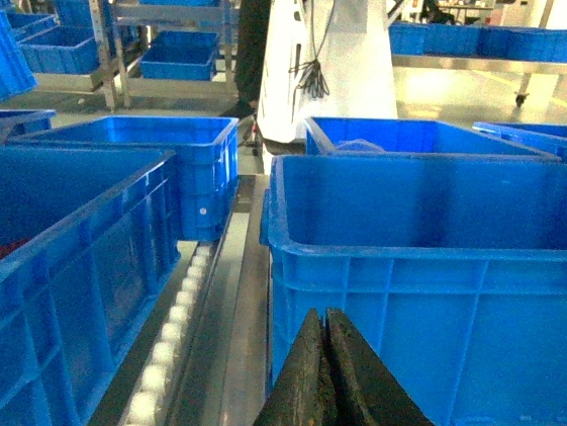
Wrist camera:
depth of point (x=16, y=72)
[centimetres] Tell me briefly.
The camera is 89.8 centimeters from point (x=16, y=72).
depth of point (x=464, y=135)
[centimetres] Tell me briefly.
The camera is 88.0 centimeters from point (x=464, y=135).
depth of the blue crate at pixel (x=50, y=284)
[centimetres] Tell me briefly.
The camera is 27.1 centimeters from the blue crate at pixel (x=50, y=284).
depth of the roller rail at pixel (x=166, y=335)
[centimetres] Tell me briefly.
The camera is 45.3 centimeters from the roller rail at pixel (x=166, y=335).
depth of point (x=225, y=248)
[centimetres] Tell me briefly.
The camera is 73.8 centimeters from point (x=225, y=248).
